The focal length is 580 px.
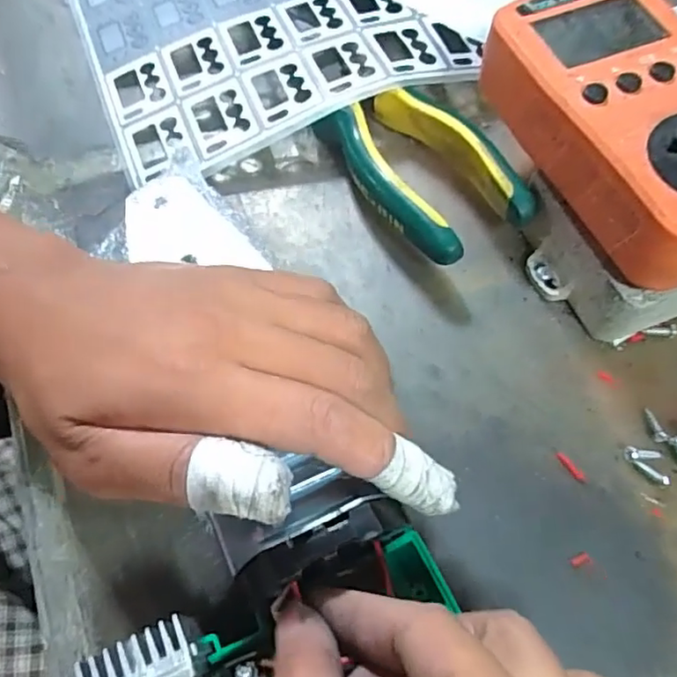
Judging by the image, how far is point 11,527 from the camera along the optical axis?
33.0 cm

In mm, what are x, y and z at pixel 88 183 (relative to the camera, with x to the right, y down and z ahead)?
(-119, -72, 283)

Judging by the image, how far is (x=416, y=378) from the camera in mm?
237

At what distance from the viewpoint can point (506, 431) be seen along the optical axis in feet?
0.74

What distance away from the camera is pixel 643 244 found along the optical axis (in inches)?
7.90

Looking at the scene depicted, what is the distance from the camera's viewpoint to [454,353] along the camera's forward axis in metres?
0.24

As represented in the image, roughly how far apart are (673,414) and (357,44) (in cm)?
22.1

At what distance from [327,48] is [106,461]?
0.745 ft

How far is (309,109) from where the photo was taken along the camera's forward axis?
0.28 meters

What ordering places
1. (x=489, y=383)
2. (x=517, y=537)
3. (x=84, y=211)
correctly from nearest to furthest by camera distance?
(x=517, y=537) < (x=489, y=383) < (x=84, y=211)

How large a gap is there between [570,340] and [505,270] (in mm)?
42

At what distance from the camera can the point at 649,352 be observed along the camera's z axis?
246 millimetres

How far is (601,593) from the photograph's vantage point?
0.20 meters

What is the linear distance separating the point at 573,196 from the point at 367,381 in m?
0.11

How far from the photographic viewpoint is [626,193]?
0.20 metres

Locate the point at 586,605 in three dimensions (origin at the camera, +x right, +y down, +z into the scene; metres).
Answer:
(0.087, 0.093, 0.197)

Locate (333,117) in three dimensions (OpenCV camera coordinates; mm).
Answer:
(-3, -99, 277)

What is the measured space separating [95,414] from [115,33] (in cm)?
25.2

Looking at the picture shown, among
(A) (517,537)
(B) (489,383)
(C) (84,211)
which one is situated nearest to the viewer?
(A) (517,537)

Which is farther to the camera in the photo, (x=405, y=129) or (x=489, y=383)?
(x=405, y=129)

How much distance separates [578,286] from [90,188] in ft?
0.74

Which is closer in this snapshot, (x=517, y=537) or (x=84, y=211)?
(x=517, y=537)

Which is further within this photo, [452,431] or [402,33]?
[402,33]
